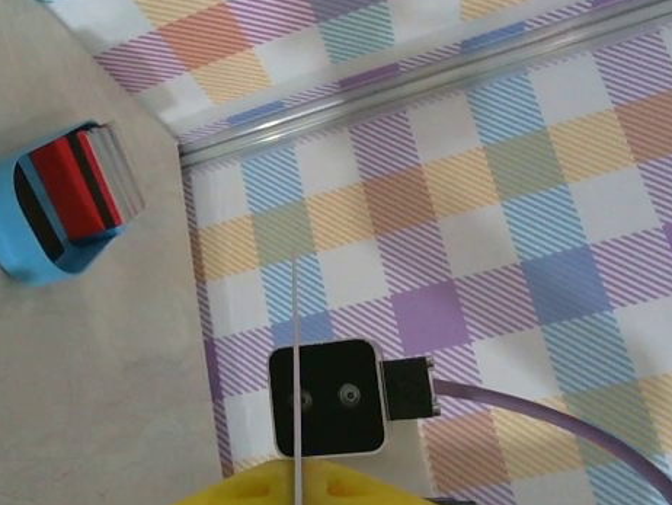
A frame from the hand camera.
<question>Less than 200 cm from the camera: is that where the spot at pixel x=633, y=50 is? Answer yes or no.</question>
<answer>Yes</answer>
<question>Work out how far the spot at pixel x=461, y=380 is from the camera's viewpoint.</question>
<answer>About 75.2 cm</answer>
<question>Estimate the camera's range to the spot at pixel x=322, y=207.</question>
<answer>About 85.9 cm</answer>
<question>I want to know how far the spot at pixel x=322, y=207 is from the spot at pixel x=461, y=380.</question>
<answer>About 31.7 cm</answer>
<question>Is the gap between the camera and the spot at pixel x=531, y=434 smaller than 180 cm? Answer yes or no.</question>
<answer>Yes</answer>
<question>What is the depth value of the spot at pixel x=357, y=382?</question>
<answer>About 21.0 cm</answer>
<question>What's the depth to the spot at pixel x=245, y=322?</question>
<answer>About 83.0 cm</answer>
<question>What is the depth value of the spot at pixel x=614, y=269?</question>
<answer>About 75.6 cm</answer>
